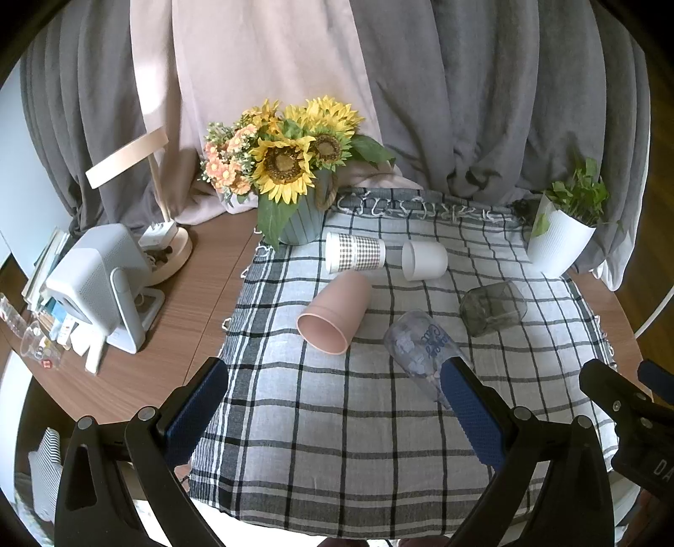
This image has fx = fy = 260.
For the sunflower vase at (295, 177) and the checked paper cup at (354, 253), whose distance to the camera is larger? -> the checked paper cup
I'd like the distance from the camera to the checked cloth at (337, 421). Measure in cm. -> 27.8 centimetres
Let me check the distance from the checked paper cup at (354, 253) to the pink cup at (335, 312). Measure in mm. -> 133 millimetres
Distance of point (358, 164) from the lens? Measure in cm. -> 51.7 centimetres
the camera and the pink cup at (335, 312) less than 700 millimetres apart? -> yes
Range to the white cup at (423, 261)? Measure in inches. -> 15.1 inches
